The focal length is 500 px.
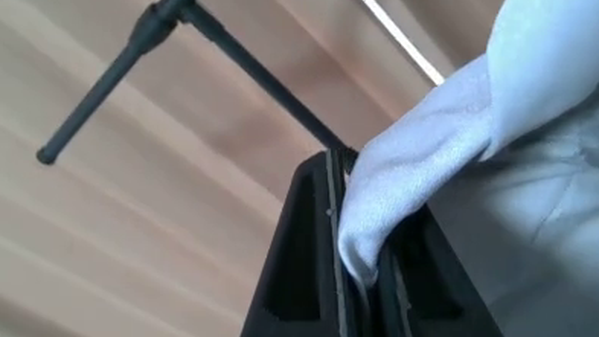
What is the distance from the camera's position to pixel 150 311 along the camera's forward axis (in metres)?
1.285

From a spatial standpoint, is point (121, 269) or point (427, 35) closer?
point (427, 35)

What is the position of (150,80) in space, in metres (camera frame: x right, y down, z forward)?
(-0.249, -0.148, 0.843)

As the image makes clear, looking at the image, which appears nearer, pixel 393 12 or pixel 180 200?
pixel 393 12

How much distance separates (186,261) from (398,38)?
71.2 centimetres

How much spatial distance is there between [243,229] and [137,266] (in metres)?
0.280

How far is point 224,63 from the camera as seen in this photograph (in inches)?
34.04

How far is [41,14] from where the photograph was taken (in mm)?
780

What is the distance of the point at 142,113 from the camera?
0.910 meters

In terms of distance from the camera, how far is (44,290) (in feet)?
3.934

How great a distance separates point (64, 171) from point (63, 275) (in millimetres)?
314

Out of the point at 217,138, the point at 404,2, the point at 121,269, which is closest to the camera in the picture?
the point at 404,2

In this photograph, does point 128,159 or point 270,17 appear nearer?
point 270,17

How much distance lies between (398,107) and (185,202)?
48.9 cm

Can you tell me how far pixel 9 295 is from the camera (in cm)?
118.2

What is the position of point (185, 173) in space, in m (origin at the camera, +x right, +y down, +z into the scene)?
(-0.233, 0.009, 1.027)

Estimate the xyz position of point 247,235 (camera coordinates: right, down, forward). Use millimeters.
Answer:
(-117, 151, 1130)

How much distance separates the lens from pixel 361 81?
2.905 feet

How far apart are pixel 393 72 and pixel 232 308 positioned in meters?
0.766

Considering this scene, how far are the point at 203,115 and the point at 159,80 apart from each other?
3.76 inches

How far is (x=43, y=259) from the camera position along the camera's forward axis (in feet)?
3.772

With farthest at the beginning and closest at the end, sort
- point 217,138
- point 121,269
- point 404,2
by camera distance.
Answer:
point 121,269 > point 217,138 > point 404,2

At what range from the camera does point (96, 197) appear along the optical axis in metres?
1.051
